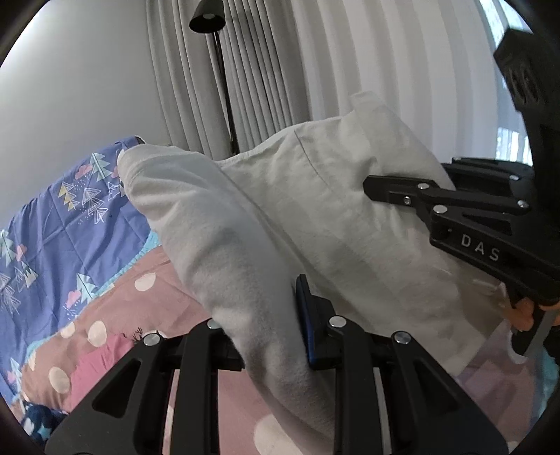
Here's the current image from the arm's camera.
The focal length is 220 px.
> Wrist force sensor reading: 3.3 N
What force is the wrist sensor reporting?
The wrist sensor is reporting a force of 3.3 N.
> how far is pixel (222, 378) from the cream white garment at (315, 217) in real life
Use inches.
About 10.2 in
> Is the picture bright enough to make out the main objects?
Yes, the picture is well lit and the main objects are easy to make out.
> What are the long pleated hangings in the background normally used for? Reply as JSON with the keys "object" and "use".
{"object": "curtains", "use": "covering a window to block light and give privacy"}
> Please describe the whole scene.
A piece of pale, off-white cloth is held up in the middle of the view, with black gripper parts at the bottom and another black gripper on the right. Behind it are patterned fabrics, one pink with pale dots and one blue with a print. Light grey curtains hang in the background next to a plain wall.
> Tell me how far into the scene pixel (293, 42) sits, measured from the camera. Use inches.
About 22.5 in
